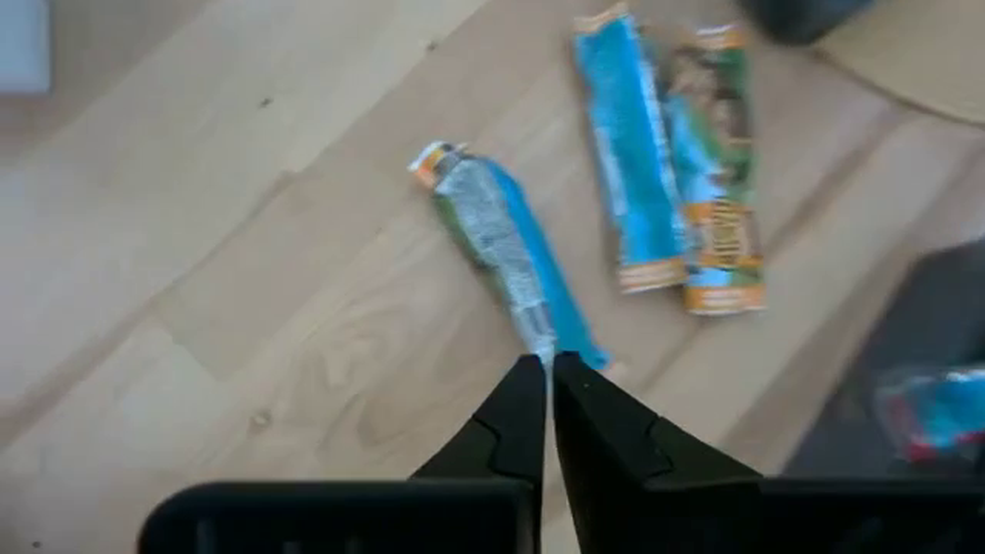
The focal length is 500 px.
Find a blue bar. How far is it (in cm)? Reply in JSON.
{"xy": [508, 256], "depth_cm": 22.7}
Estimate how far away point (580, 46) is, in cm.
25.4
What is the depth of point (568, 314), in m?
0.231
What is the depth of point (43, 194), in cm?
23.6
